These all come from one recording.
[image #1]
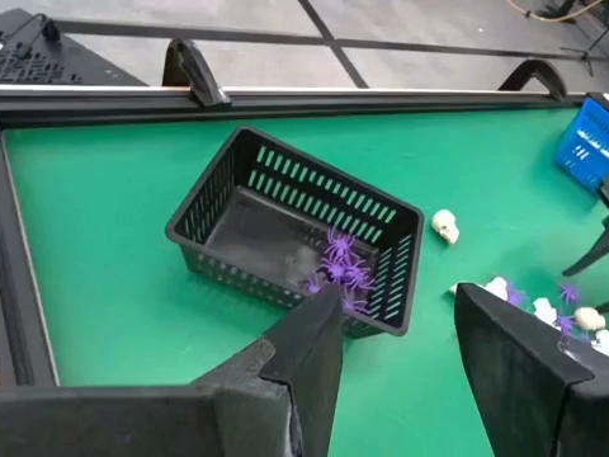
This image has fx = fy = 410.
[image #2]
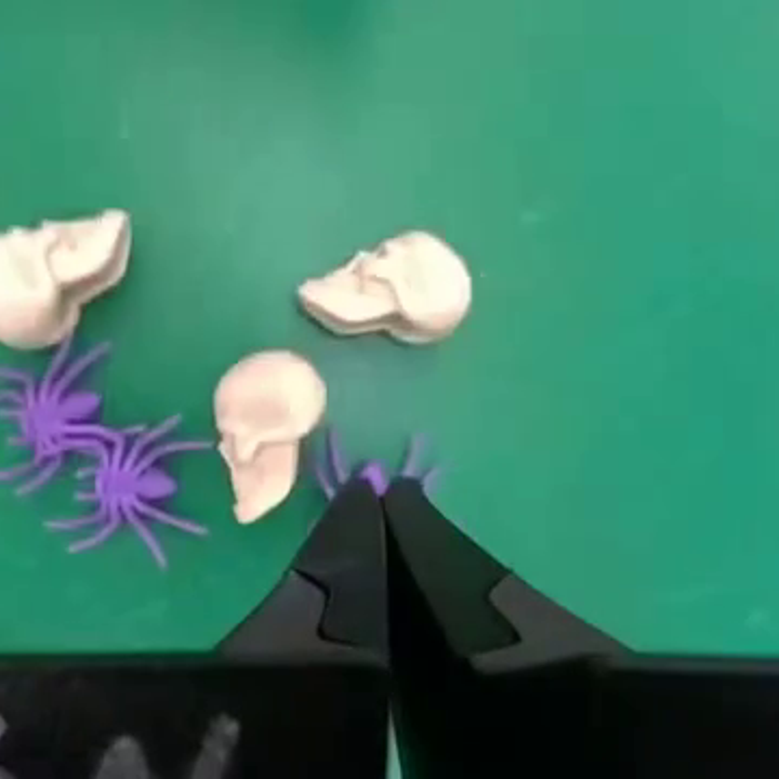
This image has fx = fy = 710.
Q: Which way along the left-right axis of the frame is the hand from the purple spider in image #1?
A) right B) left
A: B
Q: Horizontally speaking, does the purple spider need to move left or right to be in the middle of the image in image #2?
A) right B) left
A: A
